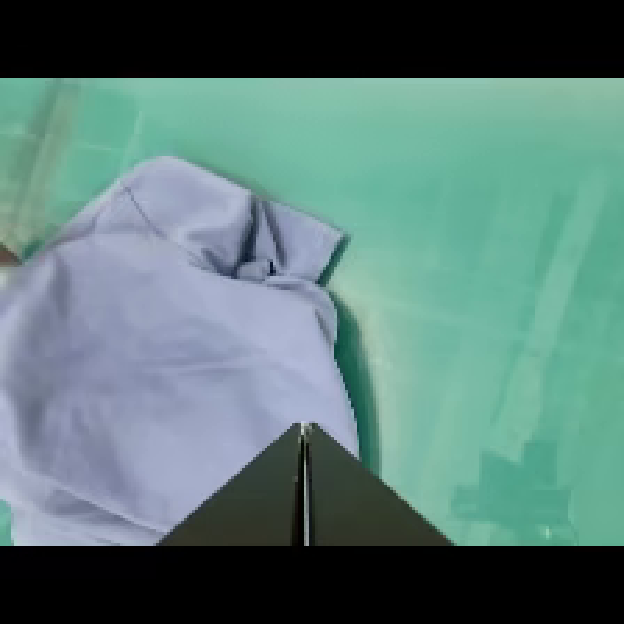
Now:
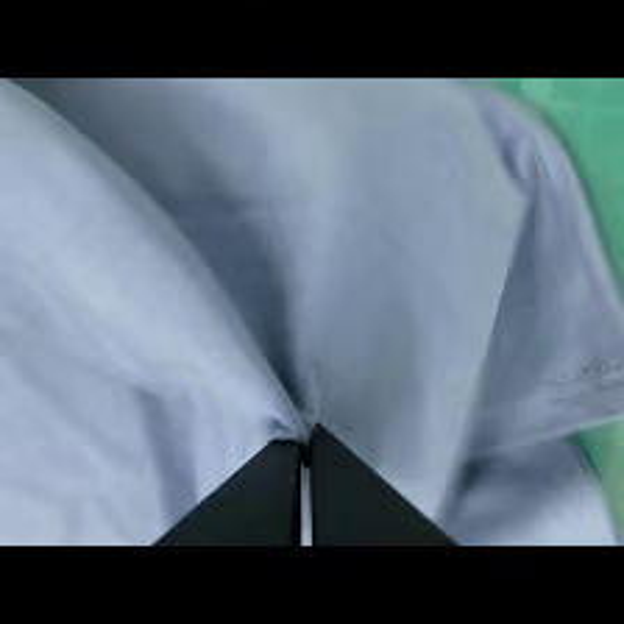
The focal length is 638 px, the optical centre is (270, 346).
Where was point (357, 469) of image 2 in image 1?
on the gripper
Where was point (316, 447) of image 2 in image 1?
on the gripper
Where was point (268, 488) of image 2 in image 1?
on the gripper
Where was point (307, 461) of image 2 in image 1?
on the gripper
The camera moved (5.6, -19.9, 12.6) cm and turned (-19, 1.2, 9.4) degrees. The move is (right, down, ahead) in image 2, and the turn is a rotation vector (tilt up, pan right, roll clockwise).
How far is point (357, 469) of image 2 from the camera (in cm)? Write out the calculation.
Same point in image 1: it moves with the camera, so can't triangulate
Estimated depth ≈ 13.4 cm
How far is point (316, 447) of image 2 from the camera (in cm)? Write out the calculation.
Same point in image 1: it moves with the camera, so can't triangulate
Estimated depth ≈ 14.8 cm
